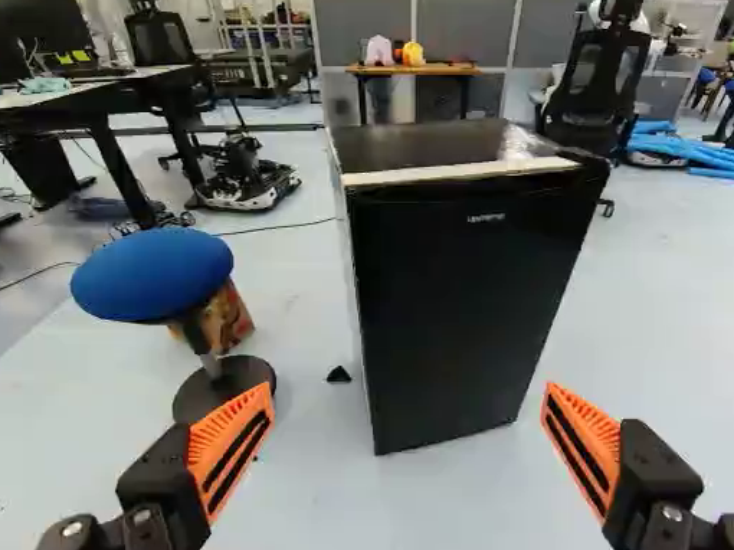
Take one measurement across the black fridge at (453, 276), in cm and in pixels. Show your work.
True size: about 44.2 cm
Opposite edges: (354, 292), (574, 258)
Apparent size = sqrt((574 - 354)^2 + (292 - 258)^2) = 223 px
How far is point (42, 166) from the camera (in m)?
2.382
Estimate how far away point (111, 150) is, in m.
1.671
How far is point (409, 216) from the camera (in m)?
0.546
